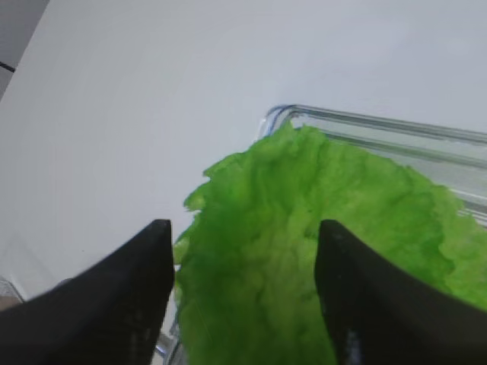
How far must the fingertips go to be at the lettuce?
3.9 cm

